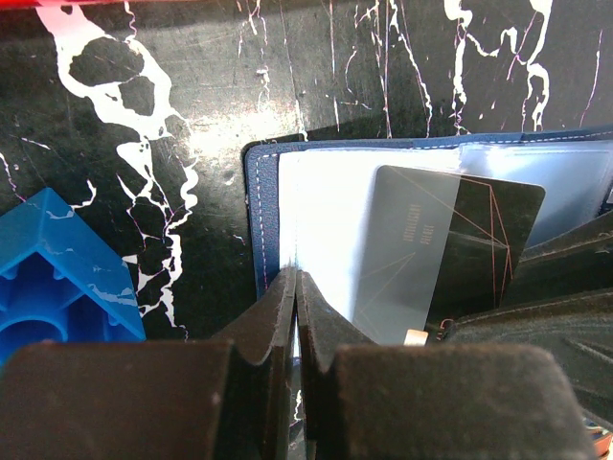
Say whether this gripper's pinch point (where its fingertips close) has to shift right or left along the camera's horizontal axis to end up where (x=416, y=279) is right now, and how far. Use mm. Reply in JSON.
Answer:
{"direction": "right", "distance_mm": 47}

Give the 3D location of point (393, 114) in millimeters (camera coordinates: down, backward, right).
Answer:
(-47, -147, 37)

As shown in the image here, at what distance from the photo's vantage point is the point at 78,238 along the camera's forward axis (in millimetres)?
91

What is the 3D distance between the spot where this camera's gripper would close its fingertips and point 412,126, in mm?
79

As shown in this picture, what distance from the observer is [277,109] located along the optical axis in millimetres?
124

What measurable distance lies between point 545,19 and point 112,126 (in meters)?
0.186

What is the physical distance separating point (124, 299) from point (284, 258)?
0.066 m

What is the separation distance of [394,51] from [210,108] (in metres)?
0.072

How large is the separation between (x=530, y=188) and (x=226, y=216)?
101 millimetres

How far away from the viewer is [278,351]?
7.1 centimetres

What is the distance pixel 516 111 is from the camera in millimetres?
182

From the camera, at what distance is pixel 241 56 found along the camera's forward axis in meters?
0.112

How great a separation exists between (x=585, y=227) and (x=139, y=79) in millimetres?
151

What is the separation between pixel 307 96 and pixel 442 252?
0.240 ft

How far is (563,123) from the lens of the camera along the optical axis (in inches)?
8.06

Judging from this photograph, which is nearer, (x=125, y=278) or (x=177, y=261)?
(x=125, y=278)

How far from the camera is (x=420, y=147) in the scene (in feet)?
0.435

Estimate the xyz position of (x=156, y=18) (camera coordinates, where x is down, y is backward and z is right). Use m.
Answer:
(-0.057, -0.098, -0.038)

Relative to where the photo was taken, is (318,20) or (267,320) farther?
(318,20)

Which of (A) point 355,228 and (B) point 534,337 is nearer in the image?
(B) point 534,337

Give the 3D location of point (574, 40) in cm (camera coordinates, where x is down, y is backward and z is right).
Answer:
(-9.4, -18.1, 13.4)

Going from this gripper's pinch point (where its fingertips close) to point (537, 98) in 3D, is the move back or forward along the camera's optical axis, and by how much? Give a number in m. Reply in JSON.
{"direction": "forward", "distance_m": 0.036}

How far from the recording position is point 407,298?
149 mm

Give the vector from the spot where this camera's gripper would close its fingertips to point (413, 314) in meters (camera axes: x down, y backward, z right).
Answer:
(0.015, -0.002, 0.048)

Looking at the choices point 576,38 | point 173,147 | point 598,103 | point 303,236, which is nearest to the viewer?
point 173,147

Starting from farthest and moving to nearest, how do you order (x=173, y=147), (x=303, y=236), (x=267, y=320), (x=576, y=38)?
1. (x=576, y=38)
2. (x=303, y=236)
3. (x=173, y=147)
4. (x=267, y=320)

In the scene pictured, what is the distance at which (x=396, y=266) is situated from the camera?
0.481 feet
